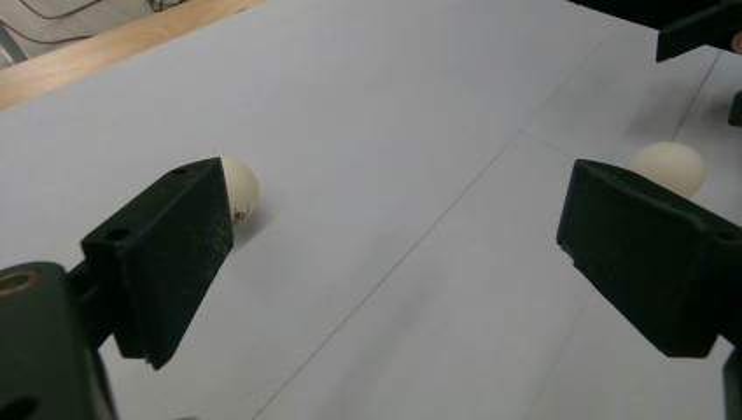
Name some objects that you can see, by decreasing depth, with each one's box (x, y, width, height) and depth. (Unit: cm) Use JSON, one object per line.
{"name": "white ball", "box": [628, 142, 77, 56], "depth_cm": 22.5}
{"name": "white ball", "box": [220, 156, 39, 73], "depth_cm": 20.7}

